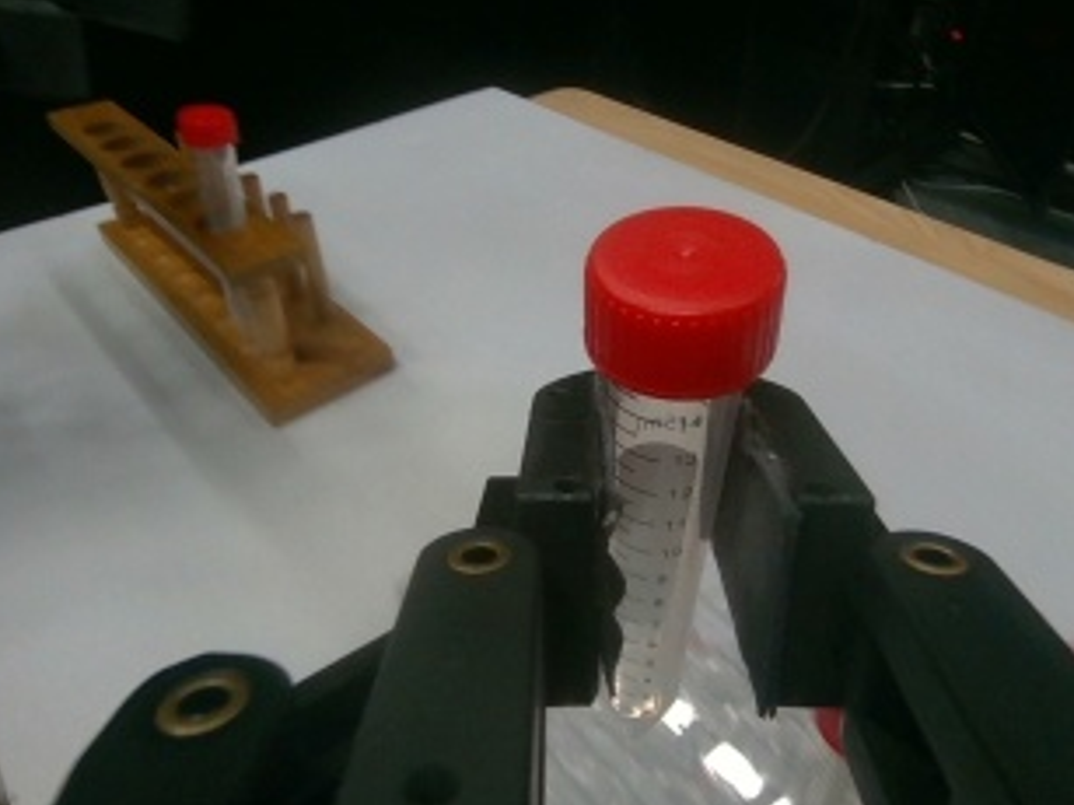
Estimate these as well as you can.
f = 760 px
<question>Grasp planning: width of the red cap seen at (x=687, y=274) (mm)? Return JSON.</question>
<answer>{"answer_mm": 20}</answer>
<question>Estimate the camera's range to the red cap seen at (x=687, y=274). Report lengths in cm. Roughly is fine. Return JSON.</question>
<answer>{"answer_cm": 8}</answer>
